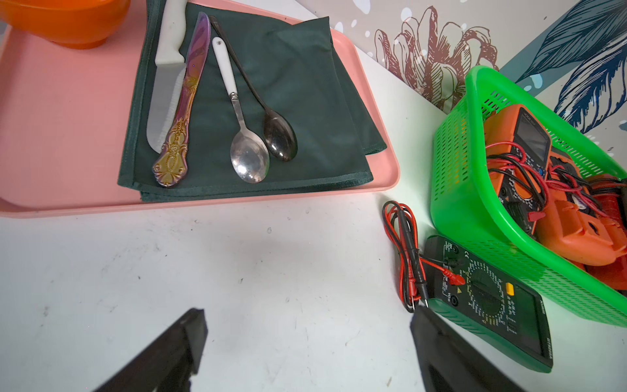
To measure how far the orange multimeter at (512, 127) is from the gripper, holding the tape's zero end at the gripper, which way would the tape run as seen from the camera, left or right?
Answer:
right
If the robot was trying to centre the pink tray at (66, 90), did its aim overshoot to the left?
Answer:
no
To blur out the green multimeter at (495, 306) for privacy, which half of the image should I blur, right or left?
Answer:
right
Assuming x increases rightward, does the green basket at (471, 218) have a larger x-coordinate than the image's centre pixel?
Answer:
yes
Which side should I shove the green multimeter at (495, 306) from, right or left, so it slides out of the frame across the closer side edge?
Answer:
left
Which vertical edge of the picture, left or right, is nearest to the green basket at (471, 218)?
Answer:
right
